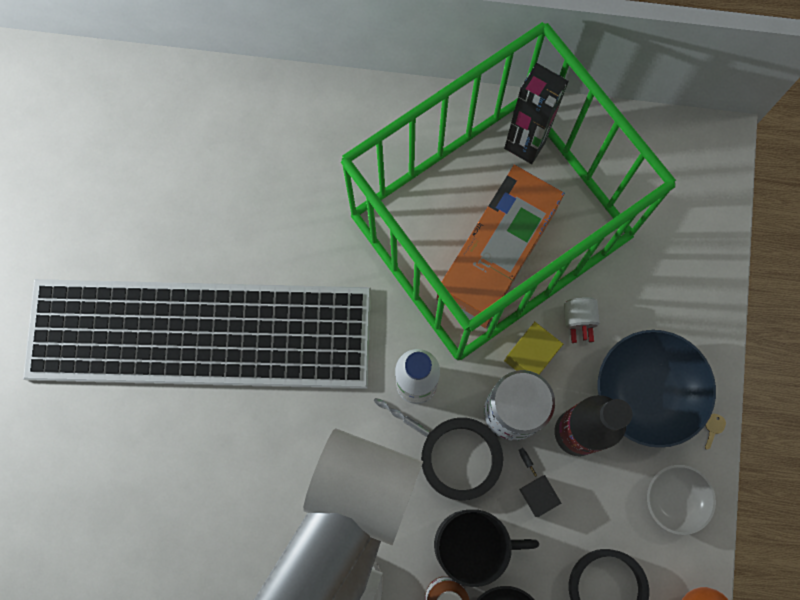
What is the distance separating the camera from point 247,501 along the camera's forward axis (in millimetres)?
1199

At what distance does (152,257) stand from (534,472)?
56.3 cm

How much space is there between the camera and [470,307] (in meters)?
1.184

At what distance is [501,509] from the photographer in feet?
3.923

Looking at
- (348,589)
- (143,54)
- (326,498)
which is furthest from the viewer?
(143,54)

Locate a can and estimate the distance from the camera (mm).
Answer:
(519, 405), 1113 mm

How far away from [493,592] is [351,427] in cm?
26.3

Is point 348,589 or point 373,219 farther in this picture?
point 373,219

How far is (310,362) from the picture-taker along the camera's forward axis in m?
1.219

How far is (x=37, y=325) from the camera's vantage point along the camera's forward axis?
1231 mm

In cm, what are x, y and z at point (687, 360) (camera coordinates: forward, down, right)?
(121.4, 7.6, 36.0)

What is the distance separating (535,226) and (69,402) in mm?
626

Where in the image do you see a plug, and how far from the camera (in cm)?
(581, 317), 120.7 cm

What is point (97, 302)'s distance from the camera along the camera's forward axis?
1237 millimetres

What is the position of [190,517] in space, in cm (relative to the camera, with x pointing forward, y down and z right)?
(119.6, 26.8, -25.8)

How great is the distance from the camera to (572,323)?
3.972 feet

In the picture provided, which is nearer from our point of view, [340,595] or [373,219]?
[340,595]

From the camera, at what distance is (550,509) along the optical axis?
1.167 meters

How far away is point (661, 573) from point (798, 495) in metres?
1.032
